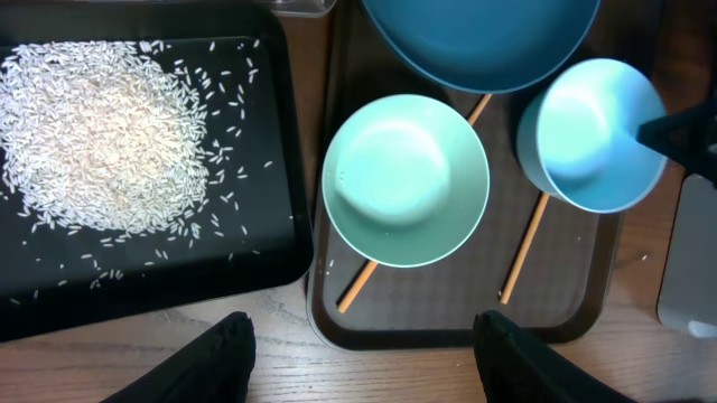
how far forward along the approach axis is the black tray at (193, 278) relative to the finger tips
Use mm. No need to be exact. Digits only. 146
How far do the arm's fingertips sit from the mint-green bowl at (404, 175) in mm? No need to be exact. Digits only. 213
left or right for the black tray at (193, 278) left
